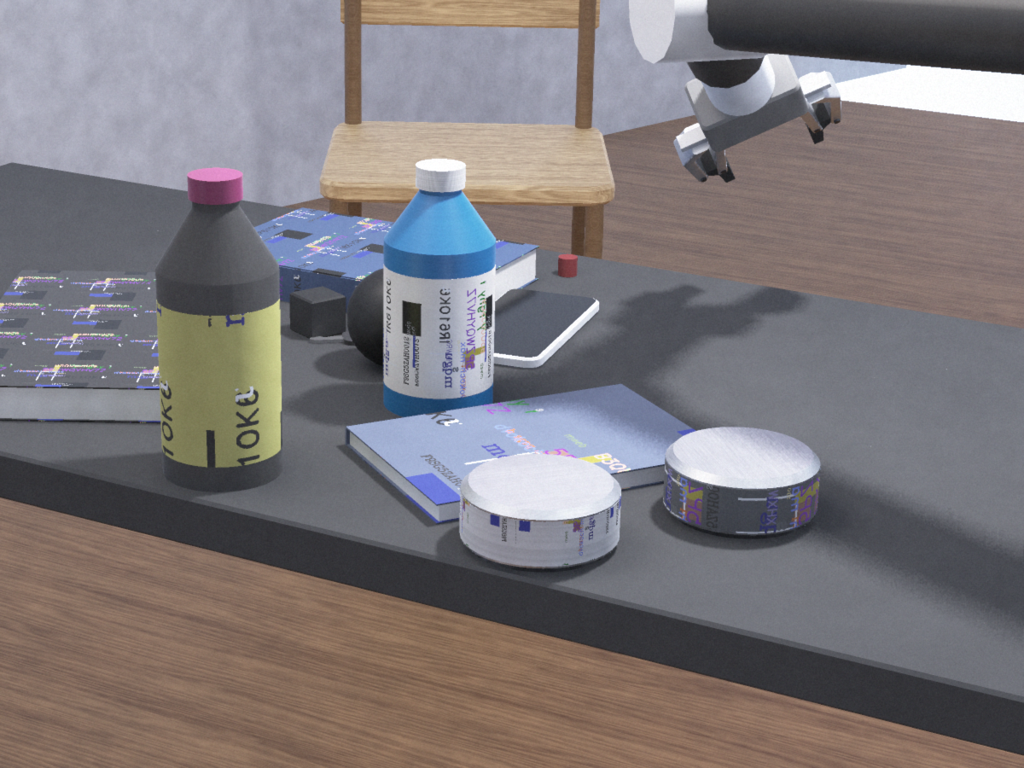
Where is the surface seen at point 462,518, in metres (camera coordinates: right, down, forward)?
(-0.026, 0.071, 1.093)

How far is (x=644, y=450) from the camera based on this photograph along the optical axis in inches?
47.41

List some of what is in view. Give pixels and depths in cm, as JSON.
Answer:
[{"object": "can", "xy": [741, 482], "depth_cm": 110.5}]

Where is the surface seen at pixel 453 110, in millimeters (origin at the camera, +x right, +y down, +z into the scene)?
(-140, -657, 4997)

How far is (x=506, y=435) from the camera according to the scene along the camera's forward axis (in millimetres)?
1221

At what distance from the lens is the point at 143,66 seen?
4.308 m

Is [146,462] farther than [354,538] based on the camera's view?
Yes

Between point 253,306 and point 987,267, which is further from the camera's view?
point 987,267

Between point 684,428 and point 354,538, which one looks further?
point 684,428

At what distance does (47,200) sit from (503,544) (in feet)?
2.664

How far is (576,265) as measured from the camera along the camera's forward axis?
156.6cm

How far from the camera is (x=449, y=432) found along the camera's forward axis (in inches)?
48.20

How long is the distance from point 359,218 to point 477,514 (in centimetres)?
57.8

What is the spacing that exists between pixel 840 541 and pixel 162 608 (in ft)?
5.811

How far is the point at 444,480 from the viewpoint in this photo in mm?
1154

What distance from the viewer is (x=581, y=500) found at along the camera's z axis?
1073mm

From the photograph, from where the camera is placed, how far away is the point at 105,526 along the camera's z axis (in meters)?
2.999

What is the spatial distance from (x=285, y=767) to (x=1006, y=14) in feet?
5.077
